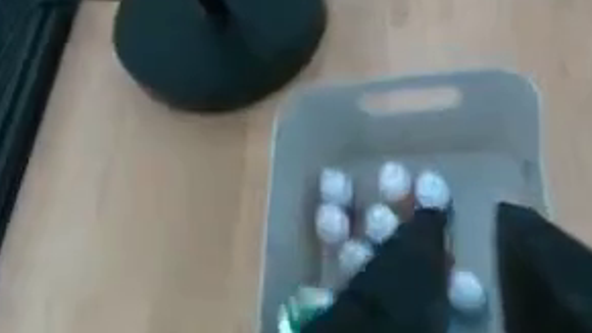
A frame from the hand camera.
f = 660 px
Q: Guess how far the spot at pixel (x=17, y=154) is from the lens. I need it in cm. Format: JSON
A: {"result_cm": 48.6}
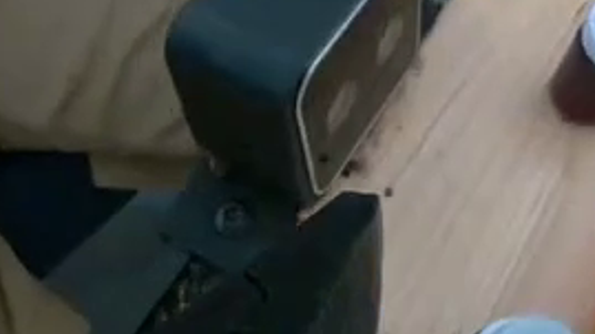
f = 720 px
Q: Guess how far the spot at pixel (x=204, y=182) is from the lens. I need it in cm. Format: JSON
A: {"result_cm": 15.9}
